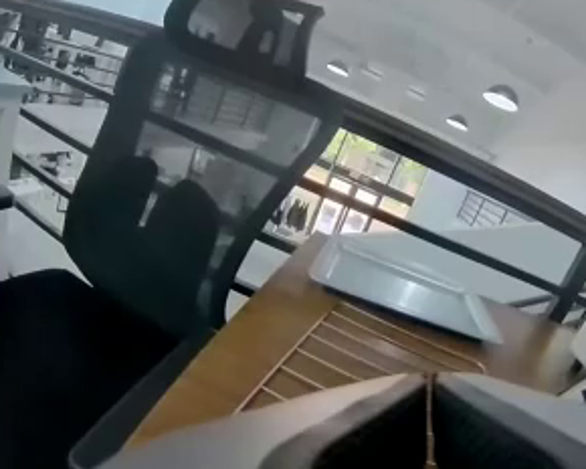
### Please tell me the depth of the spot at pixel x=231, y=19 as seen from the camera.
Somewhere near 22.6 inches.

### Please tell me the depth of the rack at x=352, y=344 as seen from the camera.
Somewhere near 12.8 inches.

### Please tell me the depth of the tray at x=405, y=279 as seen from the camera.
Somewhere near 20.8 inches.

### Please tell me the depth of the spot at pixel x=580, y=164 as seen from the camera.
Somewhere near 108.2 inches.

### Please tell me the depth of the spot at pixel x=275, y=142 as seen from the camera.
Somewhere near 22.2 inches.

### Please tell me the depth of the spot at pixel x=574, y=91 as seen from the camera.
Somewhere near 118.1 inches.

